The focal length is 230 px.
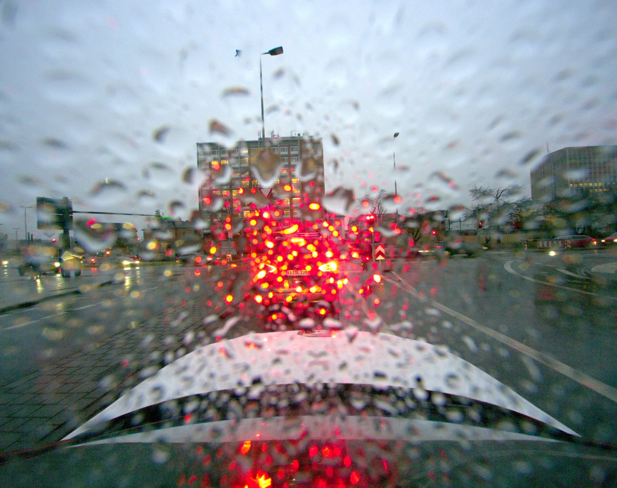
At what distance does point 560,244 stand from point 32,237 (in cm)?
9276

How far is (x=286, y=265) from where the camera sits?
189 inches

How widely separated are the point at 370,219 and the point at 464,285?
584cm

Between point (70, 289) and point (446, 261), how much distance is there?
65.2 feet

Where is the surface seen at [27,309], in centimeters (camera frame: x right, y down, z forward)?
(-846, 196, 683)

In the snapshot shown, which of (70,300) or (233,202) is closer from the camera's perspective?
(70,300)

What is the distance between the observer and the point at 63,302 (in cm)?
768

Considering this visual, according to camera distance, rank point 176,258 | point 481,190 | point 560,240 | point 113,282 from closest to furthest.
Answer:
1. point 113,282
2. point 560,240
3. point 481,190
4. point 176,258

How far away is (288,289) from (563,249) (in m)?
29.6

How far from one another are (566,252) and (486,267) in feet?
58.0

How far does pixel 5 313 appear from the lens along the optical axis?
22.2 feet

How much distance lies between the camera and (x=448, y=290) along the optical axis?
715 centimetres

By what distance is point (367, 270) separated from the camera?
1243 centimetres

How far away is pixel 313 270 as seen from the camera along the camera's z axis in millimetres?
4893

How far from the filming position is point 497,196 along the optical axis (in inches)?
1813

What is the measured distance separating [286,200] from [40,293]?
37.5 feet

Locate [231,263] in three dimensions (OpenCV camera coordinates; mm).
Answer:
(-10290, 2626, 28999)

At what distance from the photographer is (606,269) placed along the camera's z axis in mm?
9523

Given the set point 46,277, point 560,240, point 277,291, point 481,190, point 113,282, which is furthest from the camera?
point 481,190

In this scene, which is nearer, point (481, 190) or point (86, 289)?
point (86, 289)

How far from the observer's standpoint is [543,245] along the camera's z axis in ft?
72.5

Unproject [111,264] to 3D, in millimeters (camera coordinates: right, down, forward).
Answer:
(-26136, 2808, 30055)
